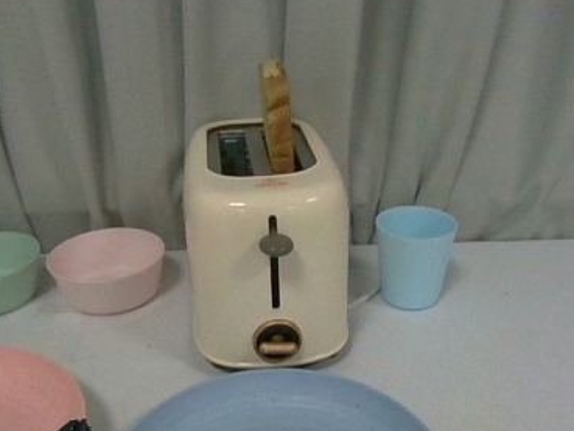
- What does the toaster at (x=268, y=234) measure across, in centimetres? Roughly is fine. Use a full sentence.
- A gripper closing on the toaster at (x=268, y=234) needs an opening of about 12 cm.
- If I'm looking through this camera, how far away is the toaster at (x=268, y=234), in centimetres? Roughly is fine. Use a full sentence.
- The toaster at (x=268, y=234) appears at a camera distance of 45 cm.
